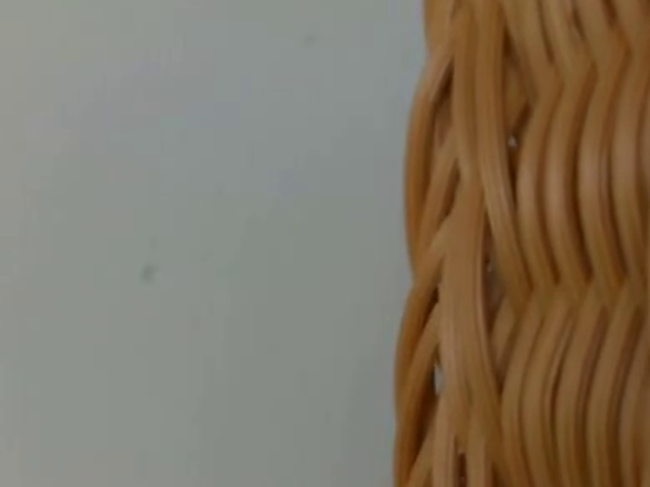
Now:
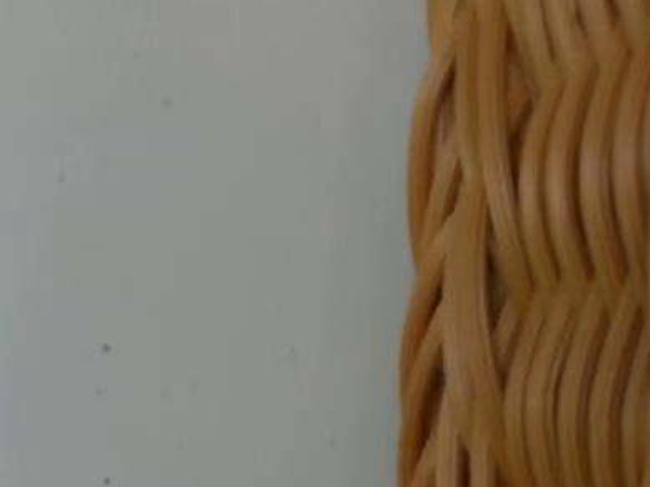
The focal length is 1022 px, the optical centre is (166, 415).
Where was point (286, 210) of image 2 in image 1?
[130, 426]
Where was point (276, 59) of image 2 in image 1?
[119, 324]
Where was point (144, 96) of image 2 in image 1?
[24, 357]
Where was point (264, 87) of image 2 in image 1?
[111, 344]
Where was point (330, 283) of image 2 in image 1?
[165, 475]
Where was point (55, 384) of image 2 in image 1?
out of view
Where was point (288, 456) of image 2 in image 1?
out of view
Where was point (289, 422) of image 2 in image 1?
out of view
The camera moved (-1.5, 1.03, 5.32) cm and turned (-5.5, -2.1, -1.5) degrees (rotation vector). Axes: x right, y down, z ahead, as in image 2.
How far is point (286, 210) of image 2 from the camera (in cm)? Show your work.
Match in image 1: (130, 426)
Lens distortion: small
Without the rotation = (130, 426) rotated by (5.5, 2.1, 1.5) degrees = (168, 327)
Parallax in x = 168 - 286 = -118 px
Pixels from centre = 168 - 166 = 2 px
Depth = (focal length * move right - pixels from centre * move ahead) / parallax = (1022 * (-1.5) - 2 * 5.32) / (-118) = (-1533 - 10.64) / (-118) = -1543.64 / (-118) = 13.1 cm
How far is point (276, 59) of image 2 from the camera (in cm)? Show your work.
Match in image 1: (119, 324)
Lens distortion: small
Without the rotation = (119, 324) rotated by (5.5, 2.1, 1.5) degrees = (160, 223)
Parallax in y = 223 - 59 = 164 px
Pixels from centre = 223 - 415 = -192 px
Depth = (focal length * move down - pixels from centre * move ahead) / parallax = (1022 * 1.03 - (-192) * 5.32) / 164 = (1052.66 - (-1021.44)) / 164 = 2074.1 / 164 = 12.6 cm
